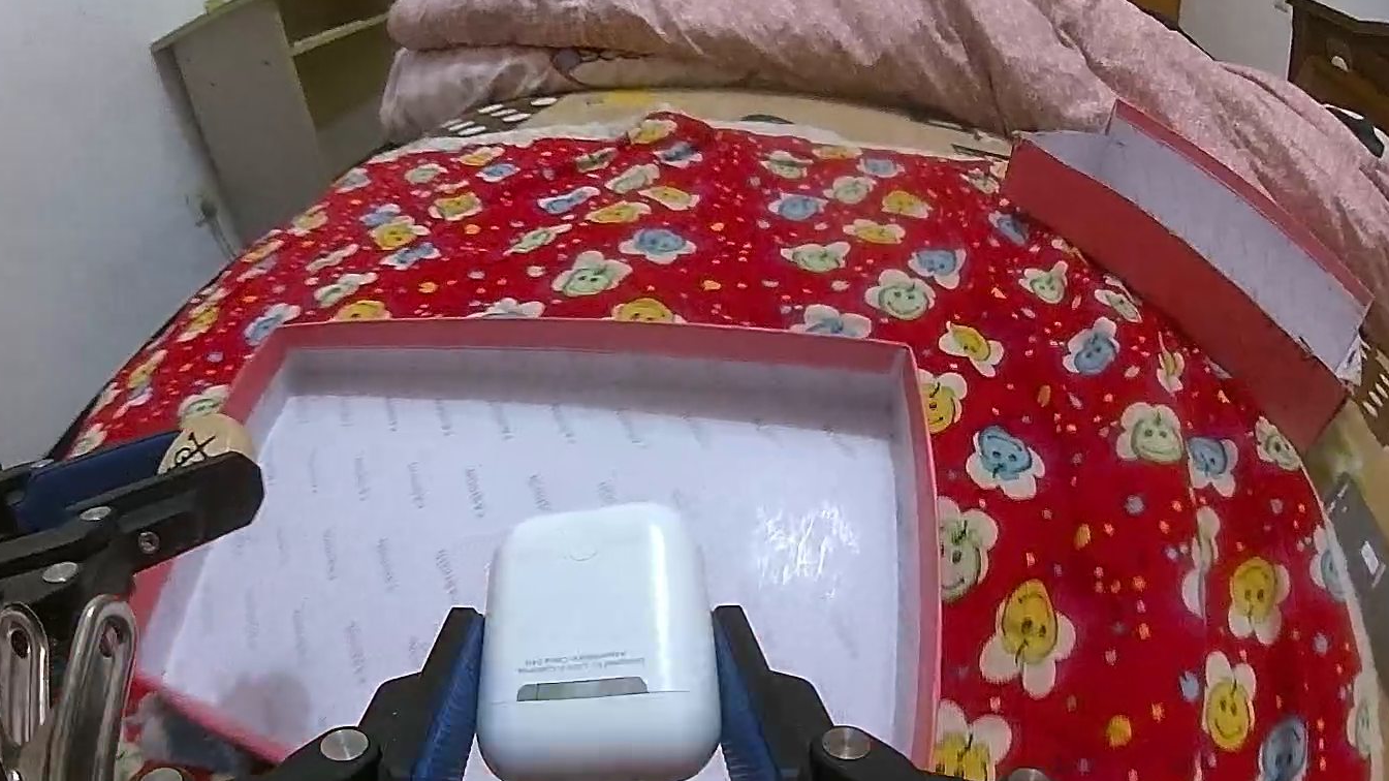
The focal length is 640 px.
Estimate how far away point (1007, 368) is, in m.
0.251
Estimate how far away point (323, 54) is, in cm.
122.7
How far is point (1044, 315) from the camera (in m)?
0.278
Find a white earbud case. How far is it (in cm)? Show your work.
Position in the image: (595, 641)
Opposite edges: (482, 649), (717, 643)
Apparent size = sqrt((717 - 482)**2 + (649 - 643)**2) = 235 px
Real size ~ 4.1 cm
Distance = focal length * real size / apparent size = 640 * 4.1 / 235 = 11.2 cm
